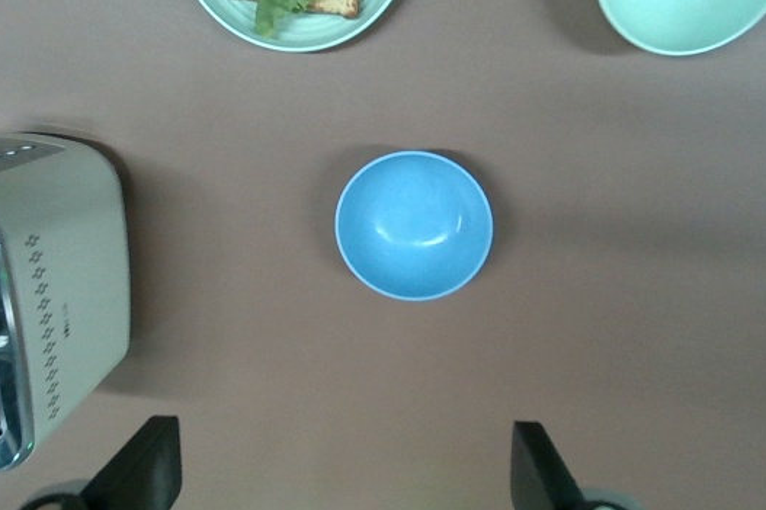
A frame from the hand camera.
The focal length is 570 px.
Is the blue bowl at (414, 224) small enough across to fit a 6 cm opening? Answer in JSON.
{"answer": false}
How long would a straight line from the toaster at (21, 250) to the blue bowl at (414, 224) be? Report lengths in centimeters. Answer in JSON.
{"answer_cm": 31.9}
Which is nearer to us in this shot, the toaster or the blue bowl at (414, 224)? Answer in JSON.
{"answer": "toaster"}
